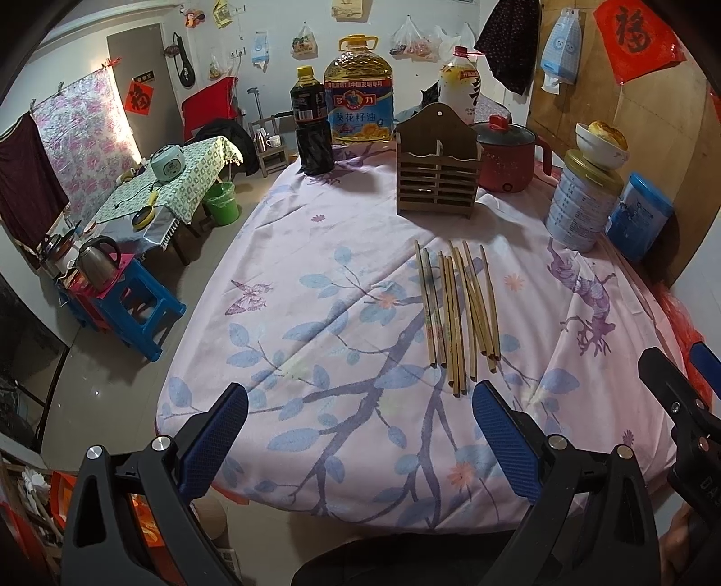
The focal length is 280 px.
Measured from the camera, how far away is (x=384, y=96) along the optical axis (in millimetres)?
505

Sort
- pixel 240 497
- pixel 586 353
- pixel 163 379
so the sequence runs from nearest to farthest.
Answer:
pixel 240 497 → pixel 586 353 → pixel 163 379

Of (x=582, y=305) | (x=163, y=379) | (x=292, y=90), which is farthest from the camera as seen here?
(x=163, y=379)

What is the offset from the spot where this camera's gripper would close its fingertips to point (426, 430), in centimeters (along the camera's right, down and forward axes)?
(6.7, 9.2, 13.0)

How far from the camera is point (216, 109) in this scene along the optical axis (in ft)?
6.065

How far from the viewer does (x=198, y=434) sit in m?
0.073

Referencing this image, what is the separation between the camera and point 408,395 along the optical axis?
0.286m

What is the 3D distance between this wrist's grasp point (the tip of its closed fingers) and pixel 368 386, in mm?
173

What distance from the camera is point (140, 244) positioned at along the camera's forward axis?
41.88 inches

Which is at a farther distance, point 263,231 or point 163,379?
point 163,379

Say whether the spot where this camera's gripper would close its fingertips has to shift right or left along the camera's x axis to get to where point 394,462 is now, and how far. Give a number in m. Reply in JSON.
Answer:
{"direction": "right", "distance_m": 0.032}

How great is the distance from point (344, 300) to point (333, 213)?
206 mm

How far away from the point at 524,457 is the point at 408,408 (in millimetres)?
218

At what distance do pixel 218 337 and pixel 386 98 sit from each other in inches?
24.04

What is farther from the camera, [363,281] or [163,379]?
[163,379]

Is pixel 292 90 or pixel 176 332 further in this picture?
pixel 176 332

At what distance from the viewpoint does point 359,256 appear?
41.7 cm

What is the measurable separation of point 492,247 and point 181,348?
50.6 cm

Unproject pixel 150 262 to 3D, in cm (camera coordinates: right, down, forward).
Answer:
(-151.3, -31.7, 153.9)

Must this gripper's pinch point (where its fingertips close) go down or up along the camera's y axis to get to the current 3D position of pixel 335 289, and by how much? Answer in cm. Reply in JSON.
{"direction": "up", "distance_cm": 5.9}

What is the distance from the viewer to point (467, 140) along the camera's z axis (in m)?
0.397

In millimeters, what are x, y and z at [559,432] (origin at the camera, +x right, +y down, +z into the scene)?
(226, 144, 235)

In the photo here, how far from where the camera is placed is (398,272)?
15.55 inches

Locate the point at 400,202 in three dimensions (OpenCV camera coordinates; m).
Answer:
(0.068, -0.185, 0.462)

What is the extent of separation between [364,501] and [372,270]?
299 millimetres

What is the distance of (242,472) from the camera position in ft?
0.768

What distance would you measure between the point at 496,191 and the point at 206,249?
5.727ft
